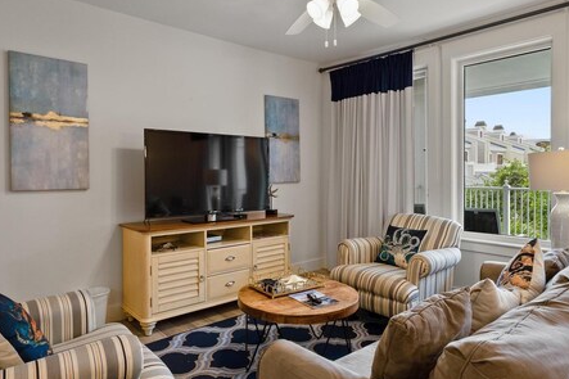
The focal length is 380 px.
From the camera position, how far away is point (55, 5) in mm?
2948

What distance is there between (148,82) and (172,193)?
104 centimetres

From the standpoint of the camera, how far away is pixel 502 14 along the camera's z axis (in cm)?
316

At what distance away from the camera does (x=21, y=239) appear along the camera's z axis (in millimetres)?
2878

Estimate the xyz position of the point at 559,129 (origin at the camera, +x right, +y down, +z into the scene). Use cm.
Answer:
(218, -48, 296)

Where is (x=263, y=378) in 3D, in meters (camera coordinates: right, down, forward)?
(-0.07, 0.61, 1.27)

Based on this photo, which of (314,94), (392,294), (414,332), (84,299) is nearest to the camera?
(414,332)

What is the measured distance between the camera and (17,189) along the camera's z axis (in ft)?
9.26

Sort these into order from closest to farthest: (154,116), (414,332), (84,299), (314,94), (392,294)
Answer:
(414,332)
(84,299)
(392,294)
(154,116)
(314,94)

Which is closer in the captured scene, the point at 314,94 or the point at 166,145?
the point at 166,145

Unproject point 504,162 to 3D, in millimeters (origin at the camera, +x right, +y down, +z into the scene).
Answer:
(2007, -249, 3437)

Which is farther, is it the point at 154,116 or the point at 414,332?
the point at 154,116

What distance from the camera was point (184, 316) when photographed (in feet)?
11.1

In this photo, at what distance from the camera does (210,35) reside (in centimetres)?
375

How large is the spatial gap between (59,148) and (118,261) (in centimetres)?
104

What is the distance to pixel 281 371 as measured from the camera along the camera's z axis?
47.9 inches

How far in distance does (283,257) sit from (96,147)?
1953 mm

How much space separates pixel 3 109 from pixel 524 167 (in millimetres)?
4177

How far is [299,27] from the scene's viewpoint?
2.70 metres

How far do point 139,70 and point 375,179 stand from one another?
2.57 m

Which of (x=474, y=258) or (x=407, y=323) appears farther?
(x=474, y=258)

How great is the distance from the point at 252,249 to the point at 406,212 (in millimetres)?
1603

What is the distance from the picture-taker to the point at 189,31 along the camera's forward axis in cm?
365
